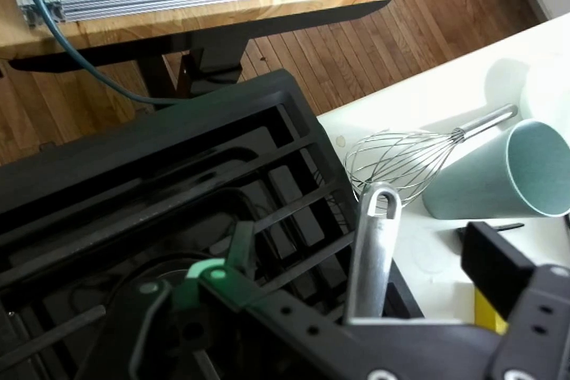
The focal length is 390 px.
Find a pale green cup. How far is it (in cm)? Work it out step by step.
Position in the image: (485, 174)
Edges: (499, 134), (502, 218)
Span in the image = sqrt((502 - 499)^2 + (218 - 134)^2) = 84 px
Actual span ≈ 7.6 cm
Distance from the camera = focal length * actual span / span in the image = 390 * 7.6 / 84 = 35.3 cm
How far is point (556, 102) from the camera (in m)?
0.51
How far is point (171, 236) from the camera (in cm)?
35.7
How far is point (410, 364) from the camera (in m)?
0.08
